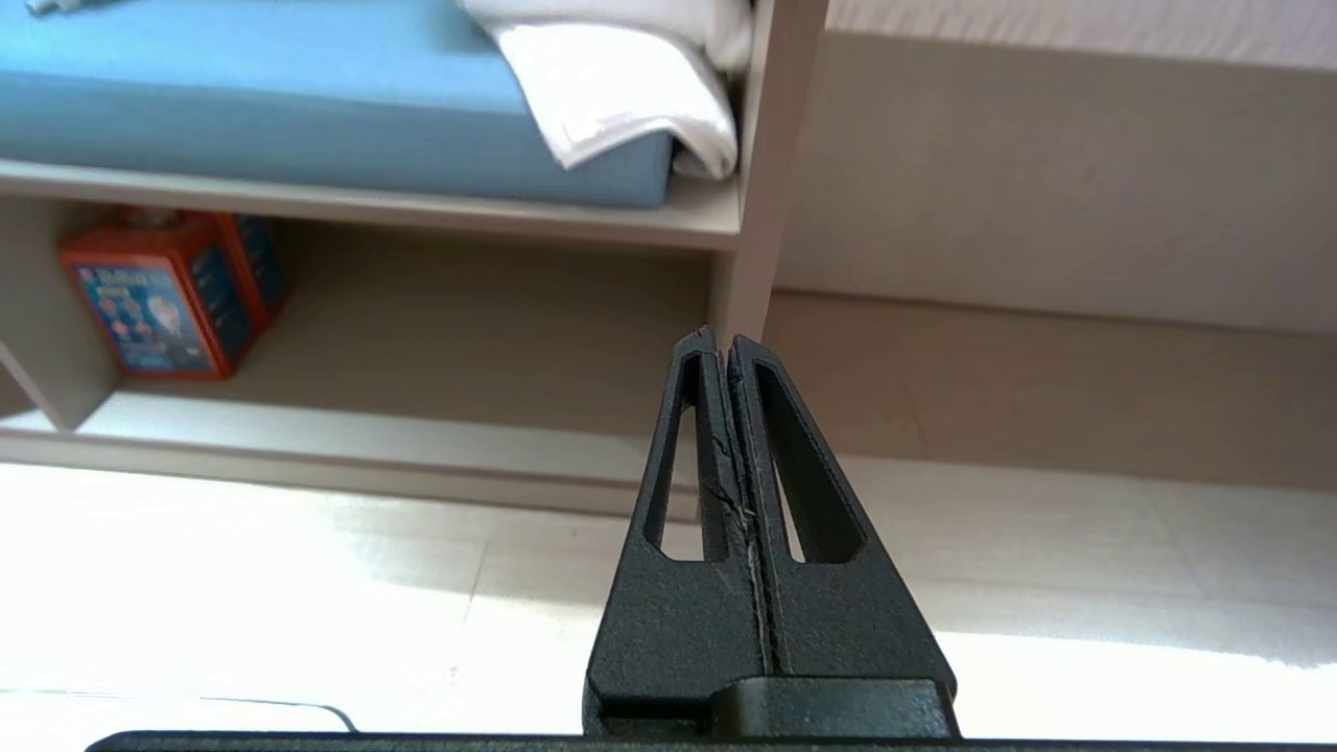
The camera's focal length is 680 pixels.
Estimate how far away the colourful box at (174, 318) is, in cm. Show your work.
Actual span ≈ 20.7 cm
Opposite edges: (130, 224), (203, 378)
Span in pixels = √((203 − 130)² + (378 − 224)²) = 170 px
Distance from the camera = focal length × actual span ÷ span in pixels = 680 × 20.7 ÷ 170 = 82.8 cm
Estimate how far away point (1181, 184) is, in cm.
101.3
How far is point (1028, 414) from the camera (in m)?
1.02
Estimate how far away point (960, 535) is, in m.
0.88
